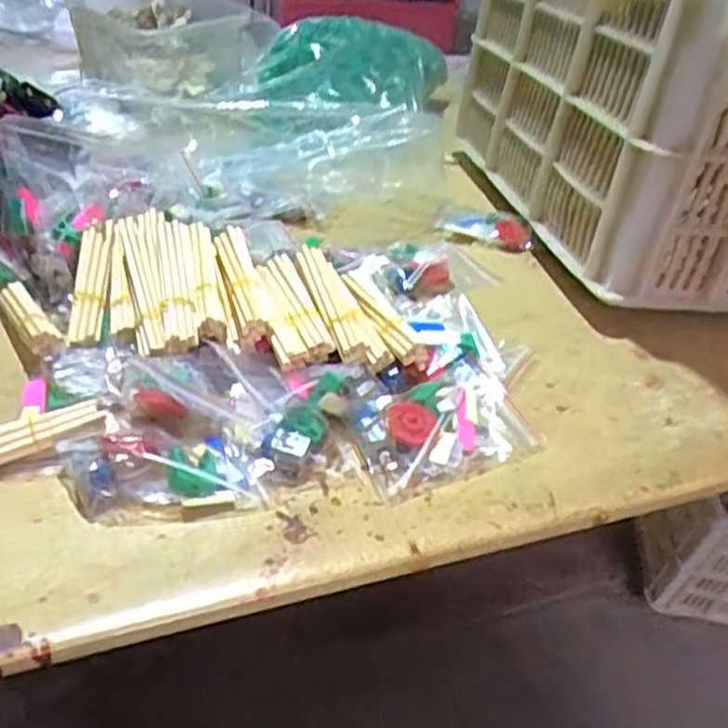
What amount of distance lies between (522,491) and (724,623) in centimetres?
98.3

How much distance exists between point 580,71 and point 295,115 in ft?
0.850

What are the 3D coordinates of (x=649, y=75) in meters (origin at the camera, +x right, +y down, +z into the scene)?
(0.201, -0.203, 0.505)

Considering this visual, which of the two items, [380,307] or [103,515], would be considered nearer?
[103,515]

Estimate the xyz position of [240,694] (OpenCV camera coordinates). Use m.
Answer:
(-0.182, 0.486, 1.055)

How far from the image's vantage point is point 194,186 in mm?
626

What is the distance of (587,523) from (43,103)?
1.826ft

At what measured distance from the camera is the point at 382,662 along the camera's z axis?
1.107 meters

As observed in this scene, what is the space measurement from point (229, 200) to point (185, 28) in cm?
37.7

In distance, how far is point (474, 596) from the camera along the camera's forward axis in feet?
3.728

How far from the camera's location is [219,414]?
42.0 cm

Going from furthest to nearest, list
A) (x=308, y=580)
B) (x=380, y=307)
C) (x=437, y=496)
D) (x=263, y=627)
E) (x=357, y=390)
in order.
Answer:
(x=263, y=627) > (x=380, y=307) > (x=357, y=390) > (x=437, y=496) > (x=308, y=580)

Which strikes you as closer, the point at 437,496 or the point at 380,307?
the point at 437,496

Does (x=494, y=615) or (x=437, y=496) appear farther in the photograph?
(x=494, y=615)

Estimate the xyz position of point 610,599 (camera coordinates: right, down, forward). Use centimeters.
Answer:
(42.0, 40.1, 122.1)

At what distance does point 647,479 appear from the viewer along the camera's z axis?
0.432 metres

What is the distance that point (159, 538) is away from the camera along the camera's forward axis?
36.6cm

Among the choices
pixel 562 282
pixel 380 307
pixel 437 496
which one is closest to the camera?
pixel 437 496

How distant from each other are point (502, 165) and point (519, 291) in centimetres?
21.7

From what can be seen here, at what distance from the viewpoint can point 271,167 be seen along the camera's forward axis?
66.8cm

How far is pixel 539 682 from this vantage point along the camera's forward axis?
1145mm

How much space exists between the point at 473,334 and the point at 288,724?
2.719 feet

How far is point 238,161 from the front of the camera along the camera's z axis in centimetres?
66.1
